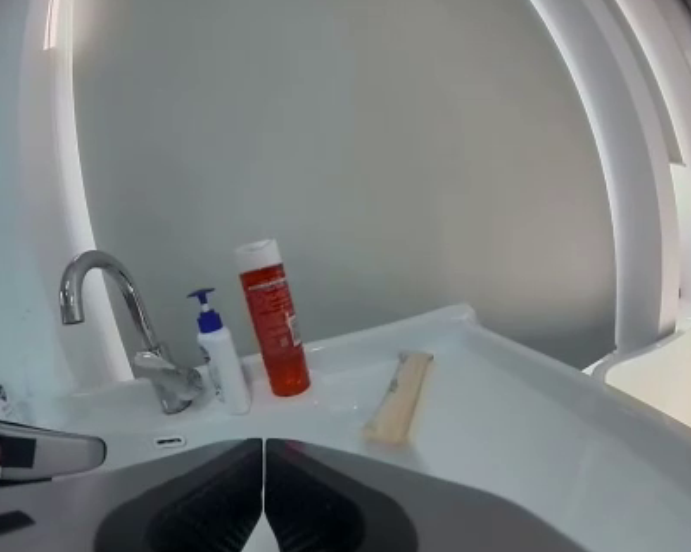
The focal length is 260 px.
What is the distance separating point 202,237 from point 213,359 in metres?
0.311

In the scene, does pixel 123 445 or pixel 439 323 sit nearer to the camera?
pixel 123 445

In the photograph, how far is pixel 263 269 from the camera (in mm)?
303

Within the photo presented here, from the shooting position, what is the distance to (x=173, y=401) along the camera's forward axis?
0.302 meters

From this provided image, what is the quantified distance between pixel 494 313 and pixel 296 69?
71.2 cm

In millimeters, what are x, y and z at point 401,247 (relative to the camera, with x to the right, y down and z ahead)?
(119, -60, 569)

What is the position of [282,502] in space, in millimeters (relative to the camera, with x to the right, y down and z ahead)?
(-19, 86, 76)

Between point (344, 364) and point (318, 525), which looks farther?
point (344, 364)

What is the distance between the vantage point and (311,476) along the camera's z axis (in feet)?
0.223

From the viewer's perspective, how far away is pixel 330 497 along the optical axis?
2.40 inches

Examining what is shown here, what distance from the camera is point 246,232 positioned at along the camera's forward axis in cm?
50.2

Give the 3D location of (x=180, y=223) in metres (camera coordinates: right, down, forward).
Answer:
(-0.339, -0.120, 0.472)

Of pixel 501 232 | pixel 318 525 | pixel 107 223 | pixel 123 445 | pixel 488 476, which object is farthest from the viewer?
pixel 501 232

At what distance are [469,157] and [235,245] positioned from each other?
1.826 feet

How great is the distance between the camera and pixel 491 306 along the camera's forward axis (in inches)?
24.60

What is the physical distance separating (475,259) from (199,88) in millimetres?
724

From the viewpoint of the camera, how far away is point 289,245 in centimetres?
52.2

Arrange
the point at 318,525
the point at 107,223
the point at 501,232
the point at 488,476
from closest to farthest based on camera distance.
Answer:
the point at 318,525 < the point at 488,476 < the point at 107,223 < the point at 501,232

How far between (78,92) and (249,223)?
62.1 cm

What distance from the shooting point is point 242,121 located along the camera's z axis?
48.2cm

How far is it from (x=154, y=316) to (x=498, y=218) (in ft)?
2.724

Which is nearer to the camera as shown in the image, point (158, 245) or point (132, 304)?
point (132, 304)

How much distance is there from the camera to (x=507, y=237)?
622 millimetres
